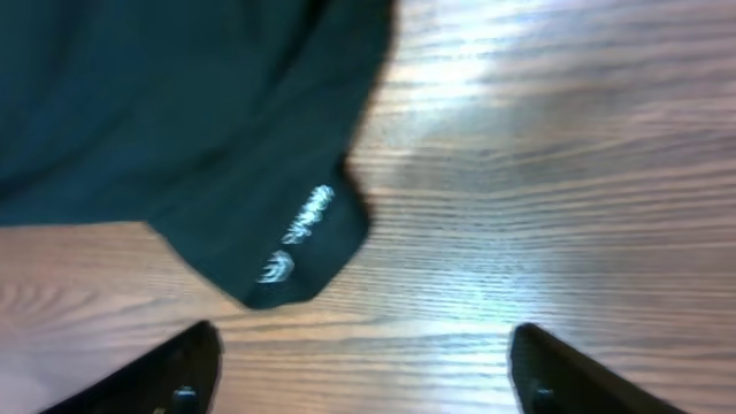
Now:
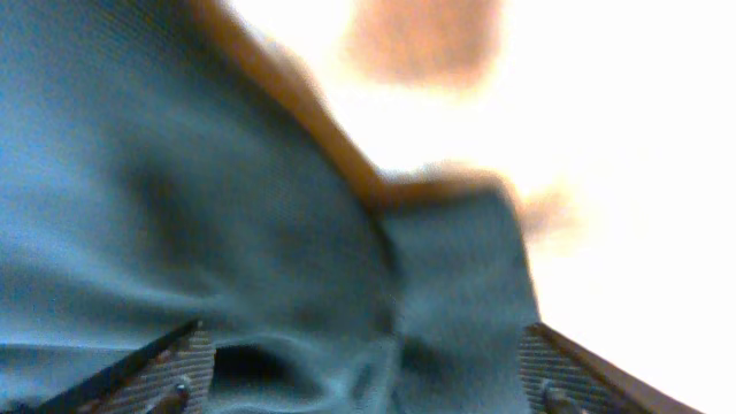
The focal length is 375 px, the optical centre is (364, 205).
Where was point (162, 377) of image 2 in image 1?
on the gripper
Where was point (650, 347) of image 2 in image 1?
out of view
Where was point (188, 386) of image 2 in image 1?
on the gripper
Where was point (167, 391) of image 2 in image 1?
on the gripper
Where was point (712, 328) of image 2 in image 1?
out of view
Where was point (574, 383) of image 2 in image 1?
on the gripper
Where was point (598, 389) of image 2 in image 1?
on the gripper
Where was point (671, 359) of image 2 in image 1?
out of view
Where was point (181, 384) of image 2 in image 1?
on the gripper
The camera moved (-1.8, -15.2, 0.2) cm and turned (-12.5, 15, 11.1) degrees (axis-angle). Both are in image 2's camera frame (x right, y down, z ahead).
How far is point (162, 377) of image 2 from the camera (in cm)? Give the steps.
In image 1: it moves with the camera, so can't triangulate
Depth ≈ 7.3 cm
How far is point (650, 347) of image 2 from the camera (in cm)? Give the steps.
In image 1: out of view, so can't triangulate
Depth ≈ 13.5 cm
